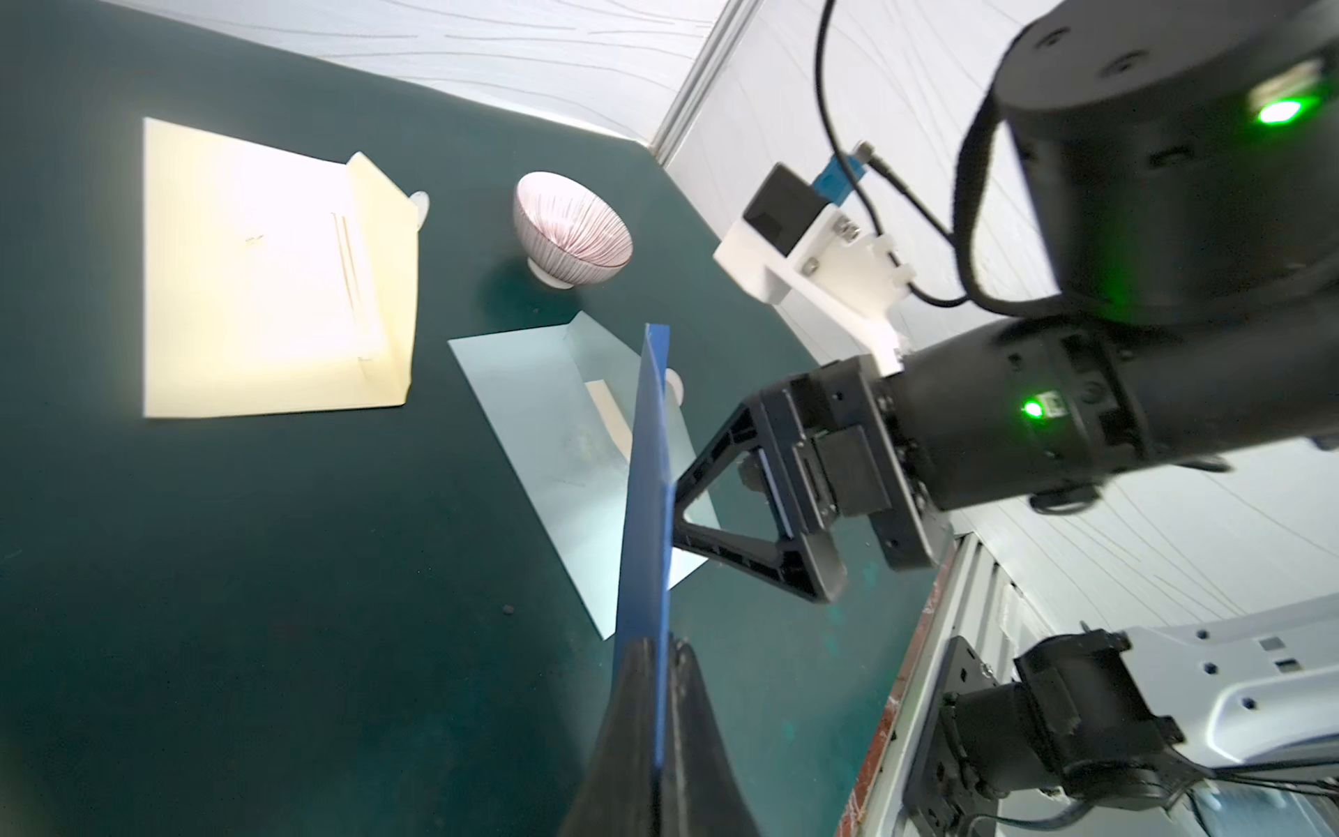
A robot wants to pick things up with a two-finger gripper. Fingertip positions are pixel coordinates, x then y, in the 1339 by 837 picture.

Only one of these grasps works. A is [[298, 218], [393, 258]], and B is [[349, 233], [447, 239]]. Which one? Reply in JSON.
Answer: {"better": "B", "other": "finger_hits_object"}

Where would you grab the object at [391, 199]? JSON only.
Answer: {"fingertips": [[356, 220], [441, 251]]}

